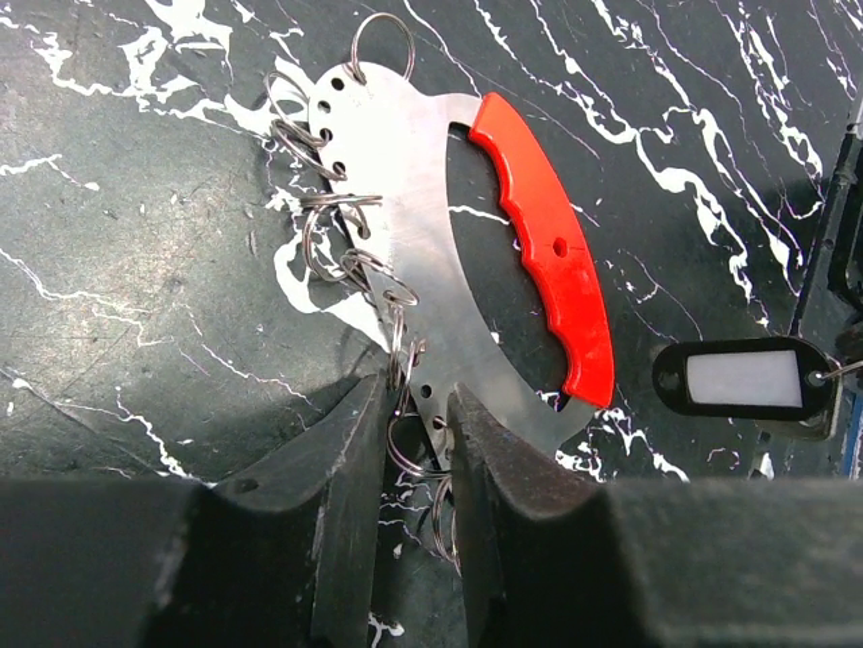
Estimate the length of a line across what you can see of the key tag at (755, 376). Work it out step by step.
True span ≈ 2.1 cm
Edge pixels: (747, 417), (763, 338)
Apparent span = √((763 − 747)² + (417 − 338)²) = 81 px
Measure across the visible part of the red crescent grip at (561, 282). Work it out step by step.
True span ≈ 11.7 cm
Edge pixels: (492, 94), (607, 405)
Apparent span = √((607 − 492)² + (405 − 94)²) = 332 px
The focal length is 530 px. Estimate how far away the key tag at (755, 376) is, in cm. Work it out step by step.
Depth = focal length × true span / apparent span = 530 × 2.1 / 81 = 13.7 cm
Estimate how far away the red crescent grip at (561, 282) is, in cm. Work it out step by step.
Depth = focal length × true span / apparent span = 530 × 11.7 / 332 = 18.7 cm
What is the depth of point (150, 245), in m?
0.13
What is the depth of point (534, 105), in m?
0.20
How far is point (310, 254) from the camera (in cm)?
14.1
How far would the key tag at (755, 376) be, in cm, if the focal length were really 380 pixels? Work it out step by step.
Depth = focal length × true span / apparent span = 380 × 2.1 / 81 = 9.9 cm
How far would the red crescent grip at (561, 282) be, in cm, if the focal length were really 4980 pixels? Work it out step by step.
Depth = focal length × true span / apparent span = 4980 × 11.7 / 332 = 175.5 cm
